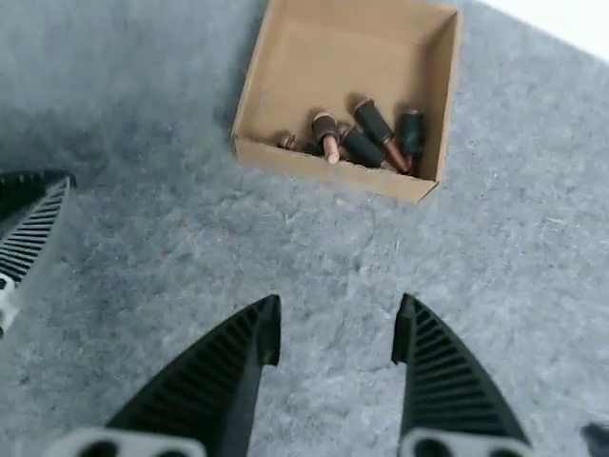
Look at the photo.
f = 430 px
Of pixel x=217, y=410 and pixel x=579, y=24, pixel x=579, y=24 is lower.
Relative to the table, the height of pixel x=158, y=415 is 234 mm.
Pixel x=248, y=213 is 0 mm above the table.
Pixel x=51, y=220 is 111 mm above the table.
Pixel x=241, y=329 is 209 mm above the table.
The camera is 324 mm above the table.
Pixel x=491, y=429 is 243 mm above the table.
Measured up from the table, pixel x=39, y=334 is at 0 mm.
